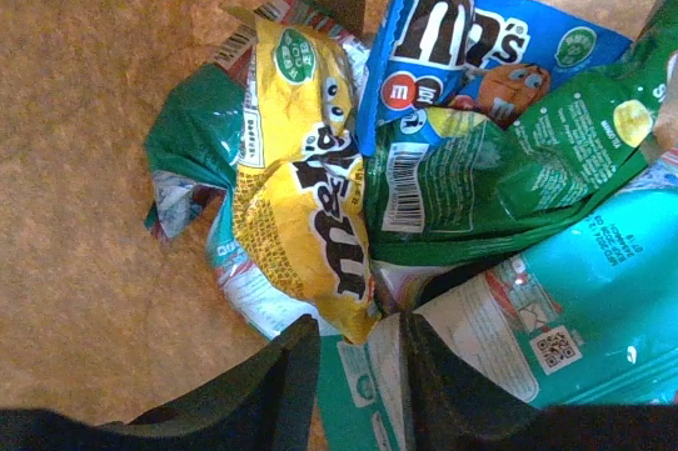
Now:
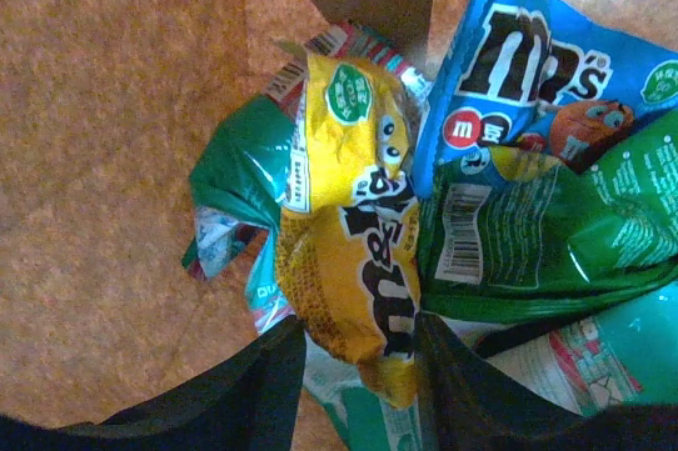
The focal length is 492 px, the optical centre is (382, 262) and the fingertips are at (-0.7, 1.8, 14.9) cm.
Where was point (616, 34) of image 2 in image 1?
[531, 3]
